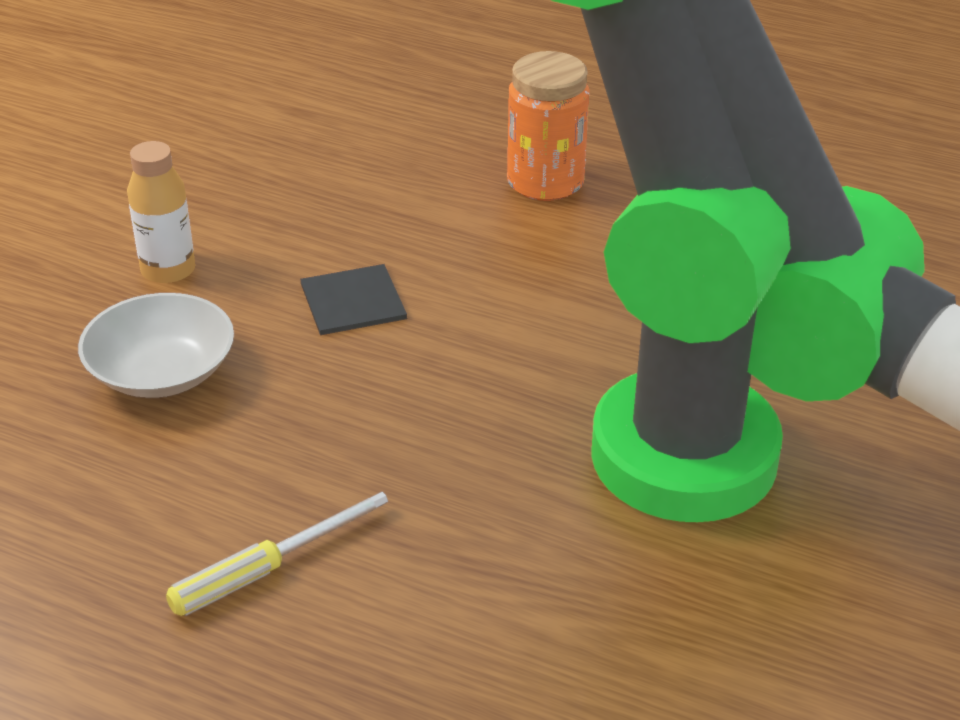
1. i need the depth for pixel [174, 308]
1.149 metres
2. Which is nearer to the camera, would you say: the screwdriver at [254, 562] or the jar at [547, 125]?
The screwdriver
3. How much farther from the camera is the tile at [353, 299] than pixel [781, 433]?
0.156 metres
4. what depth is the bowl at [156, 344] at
1.144 metres
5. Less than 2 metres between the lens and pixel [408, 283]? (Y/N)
Y
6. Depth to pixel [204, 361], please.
1.127 metres
